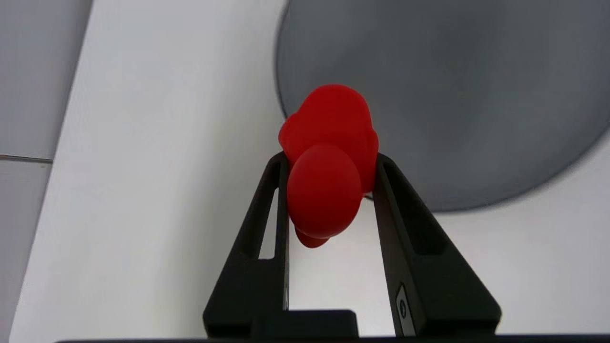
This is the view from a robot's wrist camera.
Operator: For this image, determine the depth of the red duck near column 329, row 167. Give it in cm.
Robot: Somewhere near 9.5 cm.
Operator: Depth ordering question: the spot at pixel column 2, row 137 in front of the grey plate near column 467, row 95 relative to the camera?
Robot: nope
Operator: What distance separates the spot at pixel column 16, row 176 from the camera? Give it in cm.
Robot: About 29.8 cm.
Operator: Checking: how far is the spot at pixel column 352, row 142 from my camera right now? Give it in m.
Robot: 0.106 m, roughly.
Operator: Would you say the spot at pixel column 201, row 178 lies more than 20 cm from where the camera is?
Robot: yep
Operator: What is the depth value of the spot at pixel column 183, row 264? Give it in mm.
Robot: The spot at pixel column 183, row 264 sits about 272 mm away.
